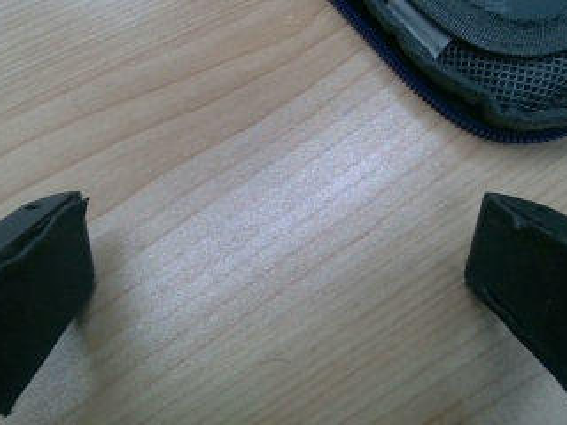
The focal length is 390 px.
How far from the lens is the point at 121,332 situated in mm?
90

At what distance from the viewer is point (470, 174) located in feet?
0.372

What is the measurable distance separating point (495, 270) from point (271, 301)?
49mm

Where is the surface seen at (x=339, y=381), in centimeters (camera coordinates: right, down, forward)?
(1.3, 3.9, 9.0)

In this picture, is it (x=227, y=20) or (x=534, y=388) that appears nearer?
(x=534, y=388)

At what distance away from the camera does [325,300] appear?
9.7 centimetres

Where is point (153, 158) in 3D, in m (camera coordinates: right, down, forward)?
(-0.037, -0.016, 0.108)

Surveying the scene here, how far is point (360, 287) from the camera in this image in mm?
99

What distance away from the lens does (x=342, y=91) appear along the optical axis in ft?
0.398

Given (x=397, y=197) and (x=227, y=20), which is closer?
(x=397, y=197)

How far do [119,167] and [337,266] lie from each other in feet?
0.218

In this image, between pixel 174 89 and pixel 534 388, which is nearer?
pixel 534 388

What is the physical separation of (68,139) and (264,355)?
0.083 metres

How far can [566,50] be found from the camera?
11.1 centimetres

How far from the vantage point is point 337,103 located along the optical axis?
0.392 ft

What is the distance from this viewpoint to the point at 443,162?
0.114 m

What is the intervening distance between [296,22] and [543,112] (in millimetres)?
79

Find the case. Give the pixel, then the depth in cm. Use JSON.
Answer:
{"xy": [502, 54], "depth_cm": 11.1}
